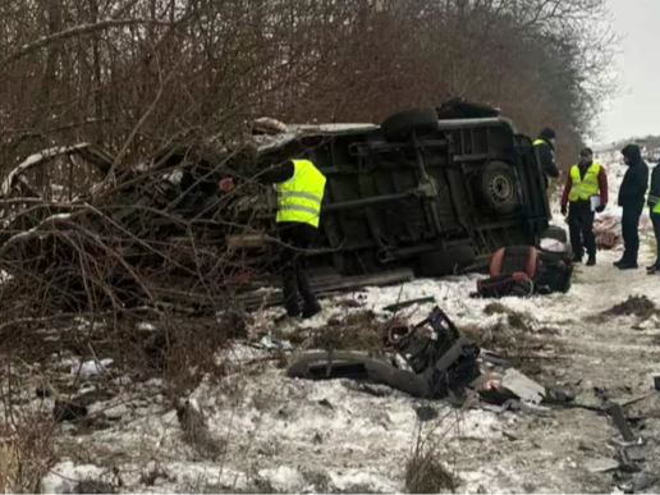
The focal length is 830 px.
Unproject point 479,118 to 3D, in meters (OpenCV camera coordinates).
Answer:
(1.88, -1.63, 10.42)

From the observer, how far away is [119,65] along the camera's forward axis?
25.4ft

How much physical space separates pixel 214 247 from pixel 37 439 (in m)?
2.57

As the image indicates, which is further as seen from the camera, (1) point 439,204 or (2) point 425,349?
(1) point 439,204

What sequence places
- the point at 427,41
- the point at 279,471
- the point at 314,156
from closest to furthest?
1. the point at 279,471
2. the point at 314,156
3. the point at 427,41

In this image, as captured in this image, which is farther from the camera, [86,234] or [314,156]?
[314,156]

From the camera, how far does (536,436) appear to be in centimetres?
471

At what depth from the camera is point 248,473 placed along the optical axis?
3.99m

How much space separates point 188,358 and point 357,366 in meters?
1.12

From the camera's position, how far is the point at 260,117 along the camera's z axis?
8416 millimetres

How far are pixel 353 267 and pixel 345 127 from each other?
155cm

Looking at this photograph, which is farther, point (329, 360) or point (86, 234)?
point (329, 360)

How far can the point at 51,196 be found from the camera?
245 inches

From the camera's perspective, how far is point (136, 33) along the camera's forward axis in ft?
24.3

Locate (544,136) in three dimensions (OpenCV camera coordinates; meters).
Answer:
(3.21, -1.67, 12.33)

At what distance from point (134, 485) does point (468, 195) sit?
700cm

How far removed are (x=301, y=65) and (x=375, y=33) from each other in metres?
5.80

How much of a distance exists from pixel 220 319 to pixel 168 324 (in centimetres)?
109

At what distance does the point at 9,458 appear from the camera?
334 cm

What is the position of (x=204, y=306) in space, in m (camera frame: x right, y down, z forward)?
(-0.86, 0.40, 5.72)

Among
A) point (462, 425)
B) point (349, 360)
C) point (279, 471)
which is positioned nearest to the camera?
point (279, 471)

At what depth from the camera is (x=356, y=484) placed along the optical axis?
3.91 metres

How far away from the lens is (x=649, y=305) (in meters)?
8.27
